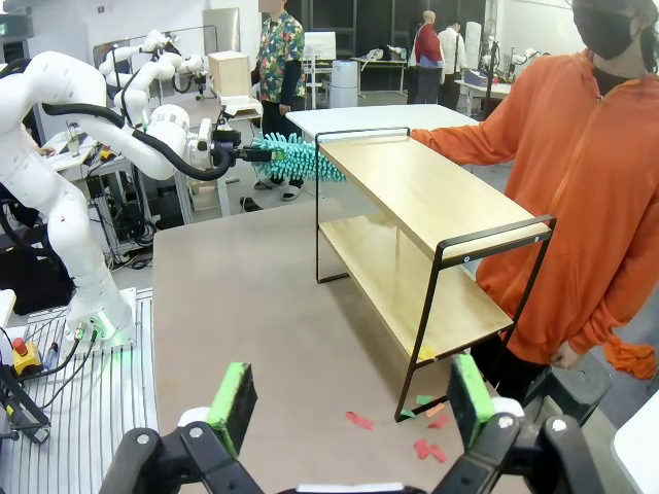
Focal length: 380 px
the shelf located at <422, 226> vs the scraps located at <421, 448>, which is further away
the scraps
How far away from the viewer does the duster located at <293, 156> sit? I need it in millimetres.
roughly 825 mm
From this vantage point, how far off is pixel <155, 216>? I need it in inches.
roughly 106.2 in
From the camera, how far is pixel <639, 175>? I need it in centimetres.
roughly 37.0 cm
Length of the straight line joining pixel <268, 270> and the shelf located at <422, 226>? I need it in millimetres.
roughly 573 mm
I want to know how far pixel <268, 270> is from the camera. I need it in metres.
roughly 0.938 m
